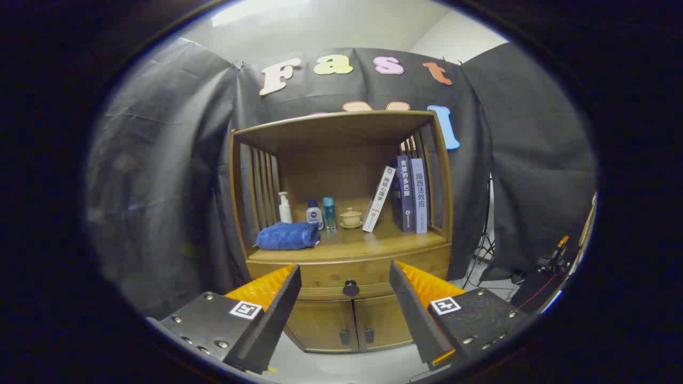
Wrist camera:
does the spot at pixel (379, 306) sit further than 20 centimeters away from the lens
yes

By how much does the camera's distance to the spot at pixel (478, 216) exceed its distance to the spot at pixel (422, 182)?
roughly 37.2 centimeters

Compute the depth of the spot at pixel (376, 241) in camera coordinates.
roughly 48.1 centimeters

